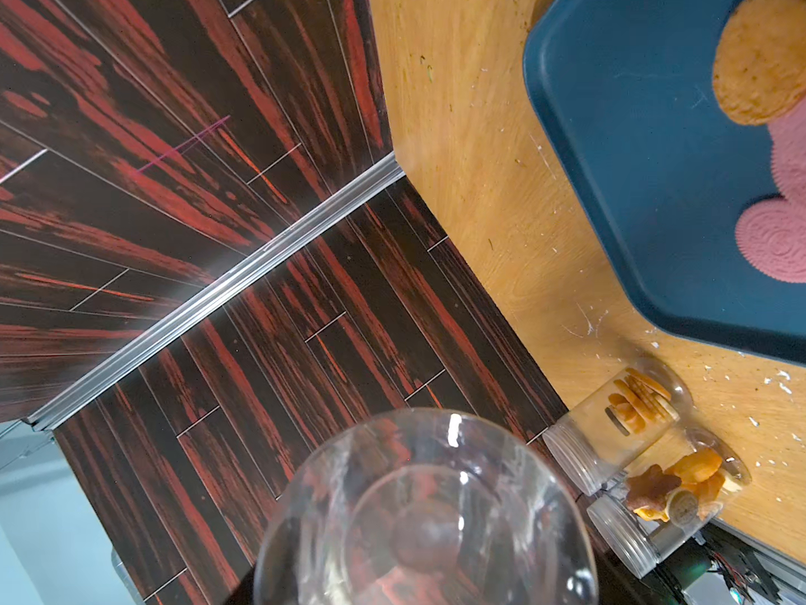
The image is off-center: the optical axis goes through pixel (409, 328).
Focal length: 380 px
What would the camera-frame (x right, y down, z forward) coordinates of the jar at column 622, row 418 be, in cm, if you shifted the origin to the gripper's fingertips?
18.5, 2.9, 25.3

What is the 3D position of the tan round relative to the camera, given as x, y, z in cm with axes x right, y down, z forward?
12.8, -9.5, 13.7

